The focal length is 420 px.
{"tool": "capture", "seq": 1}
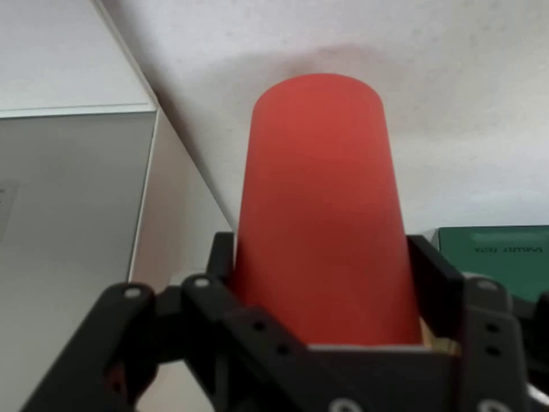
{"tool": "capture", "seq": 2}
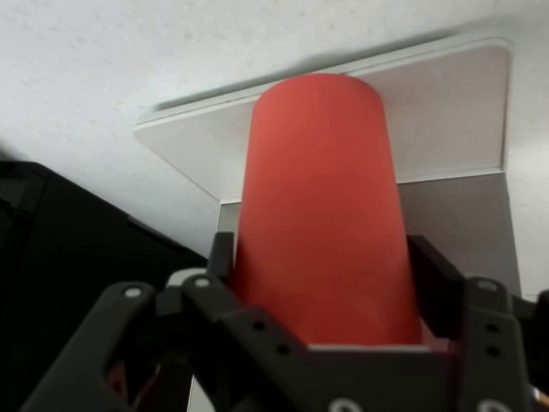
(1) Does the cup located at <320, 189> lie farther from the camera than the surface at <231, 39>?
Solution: nope
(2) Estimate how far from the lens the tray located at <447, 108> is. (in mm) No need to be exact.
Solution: 188 mm
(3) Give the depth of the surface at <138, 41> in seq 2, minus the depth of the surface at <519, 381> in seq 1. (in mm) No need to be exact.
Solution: 114 mm
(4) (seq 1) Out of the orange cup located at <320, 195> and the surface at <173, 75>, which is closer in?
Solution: the orange cup located at <320, 195>
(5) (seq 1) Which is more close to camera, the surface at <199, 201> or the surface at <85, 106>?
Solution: the surface at <85, 106>
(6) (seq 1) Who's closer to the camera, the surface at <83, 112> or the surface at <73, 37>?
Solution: the surface at <73, 37>
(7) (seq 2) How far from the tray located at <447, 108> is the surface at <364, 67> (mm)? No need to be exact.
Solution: 43 mm
